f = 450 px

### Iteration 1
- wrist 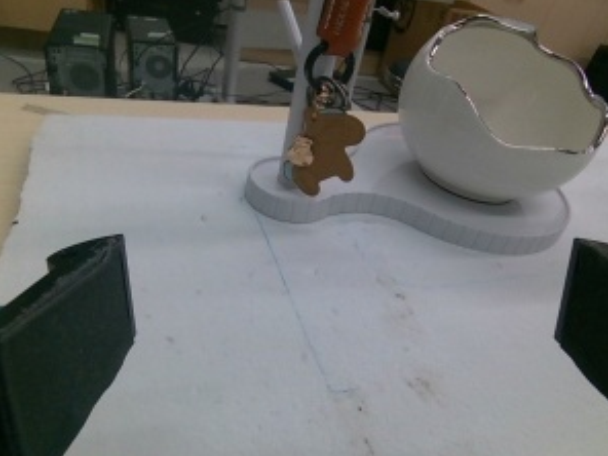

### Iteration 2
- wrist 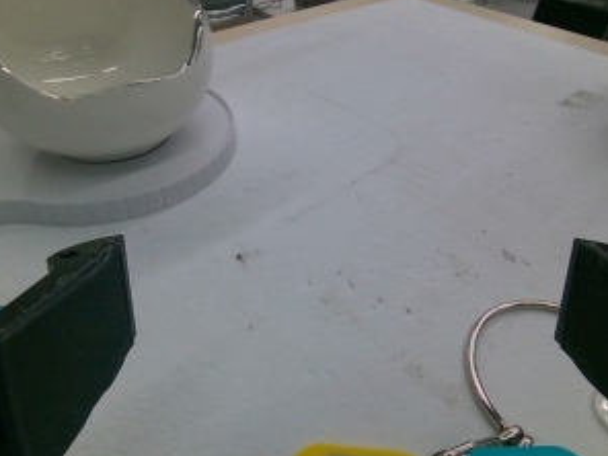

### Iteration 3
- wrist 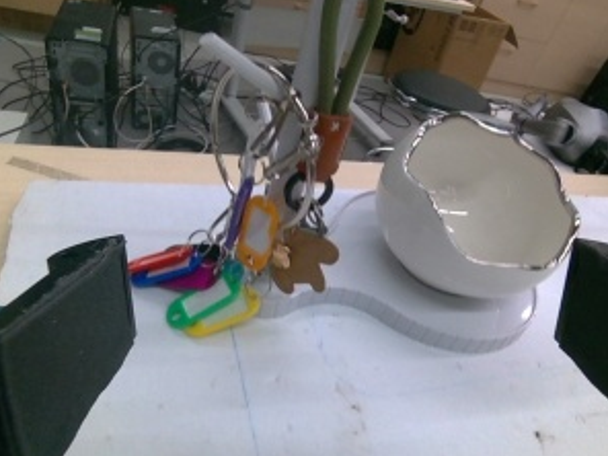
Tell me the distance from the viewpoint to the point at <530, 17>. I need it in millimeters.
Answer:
Around 2627 millimetres.
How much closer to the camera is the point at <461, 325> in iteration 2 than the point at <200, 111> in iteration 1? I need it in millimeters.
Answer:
213 millimetres.
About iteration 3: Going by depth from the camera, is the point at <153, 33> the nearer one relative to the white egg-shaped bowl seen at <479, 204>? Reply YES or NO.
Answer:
NO.
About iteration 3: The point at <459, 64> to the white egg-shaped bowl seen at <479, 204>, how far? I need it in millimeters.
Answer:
Around 2038 millimetres.
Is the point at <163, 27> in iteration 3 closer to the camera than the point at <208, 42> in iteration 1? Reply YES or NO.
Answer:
YES.
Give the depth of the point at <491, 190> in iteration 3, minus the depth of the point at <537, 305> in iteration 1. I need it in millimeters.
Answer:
98 millimetres.
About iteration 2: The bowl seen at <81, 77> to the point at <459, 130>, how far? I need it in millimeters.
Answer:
Around 274 millimetres.
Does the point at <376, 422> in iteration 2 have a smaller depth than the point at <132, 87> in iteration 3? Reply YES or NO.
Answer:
YES.
